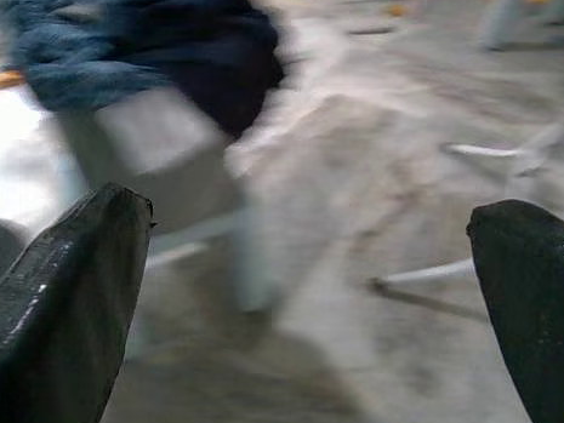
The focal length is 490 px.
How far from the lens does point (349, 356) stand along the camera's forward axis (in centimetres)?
94.1

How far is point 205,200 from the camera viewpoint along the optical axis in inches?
31.18

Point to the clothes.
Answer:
[187, 41]

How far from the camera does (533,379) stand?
82mm

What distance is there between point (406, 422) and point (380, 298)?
24.7 cm

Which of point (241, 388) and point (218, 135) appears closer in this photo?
point (218, 135)

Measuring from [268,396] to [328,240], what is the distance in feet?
1.27

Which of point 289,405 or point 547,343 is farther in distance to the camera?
point 289,405

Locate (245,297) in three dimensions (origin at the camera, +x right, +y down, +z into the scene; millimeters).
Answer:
(-73, 167, 968)

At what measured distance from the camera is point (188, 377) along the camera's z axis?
90.1cm

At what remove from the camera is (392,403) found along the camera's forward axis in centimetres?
89.0

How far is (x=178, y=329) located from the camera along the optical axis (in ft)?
3.16

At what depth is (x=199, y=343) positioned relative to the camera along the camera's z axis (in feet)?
3.10

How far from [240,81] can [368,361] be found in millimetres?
603

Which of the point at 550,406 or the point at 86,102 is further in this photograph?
the point at 86,102

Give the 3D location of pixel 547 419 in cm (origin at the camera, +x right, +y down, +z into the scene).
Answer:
(4.1, 3.2, 7.9)

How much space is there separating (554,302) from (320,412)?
2.848ft

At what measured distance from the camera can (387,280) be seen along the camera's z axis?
3.373ft
